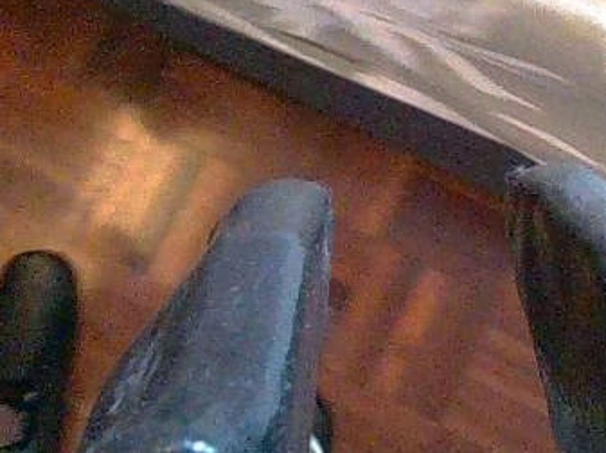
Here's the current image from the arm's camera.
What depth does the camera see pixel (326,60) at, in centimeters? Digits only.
44.7
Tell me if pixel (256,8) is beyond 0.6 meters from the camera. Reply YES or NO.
NO
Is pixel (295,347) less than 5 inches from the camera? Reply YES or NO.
YES
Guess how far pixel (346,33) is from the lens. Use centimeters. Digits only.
39.2
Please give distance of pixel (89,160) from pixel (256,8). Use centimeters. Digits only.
35.9
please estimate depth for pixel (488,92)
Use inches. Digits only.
14.8
